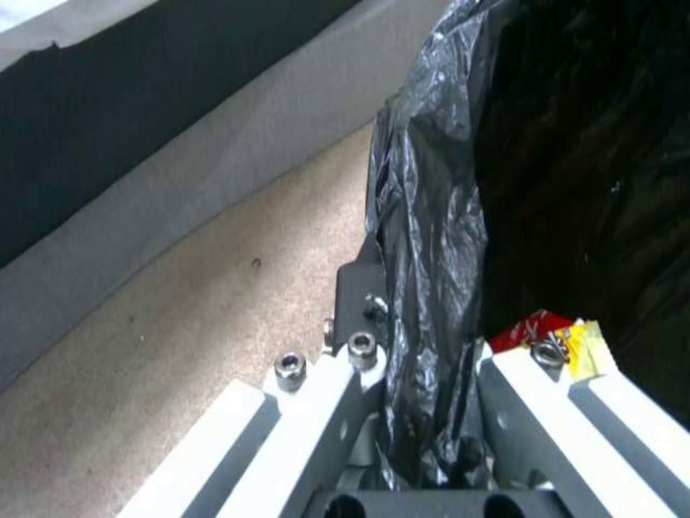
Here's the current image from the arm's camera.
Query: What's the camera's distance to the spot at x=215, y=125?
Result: 22.0 inches
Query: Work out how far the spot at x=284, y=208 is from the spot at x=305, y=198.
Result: 1.6 inches
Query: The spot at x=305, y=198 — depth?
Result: 25.5 inches
